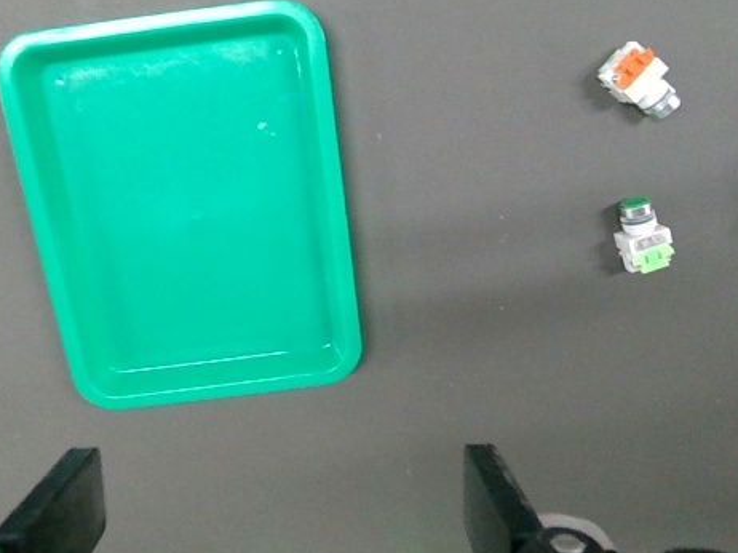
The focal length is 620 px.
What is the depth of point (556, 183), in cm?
54.8
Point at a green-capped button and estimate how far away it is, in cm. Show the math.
Location: (642, 235)
Opposite edges: (643, 198), (643, 272)
Size in pixels = 272 - 198 = 74 px
Actual size ≈ 6.5 cm
Distance = focal length × actual size / size in pixels = 620 × 6.5 / 74 = 54.5 cm
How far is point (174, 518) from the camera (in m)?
0.633
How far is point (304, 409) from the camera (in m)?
0.602
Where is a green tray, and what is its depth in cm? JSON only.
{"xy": [184, 206], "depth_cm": 54.6}
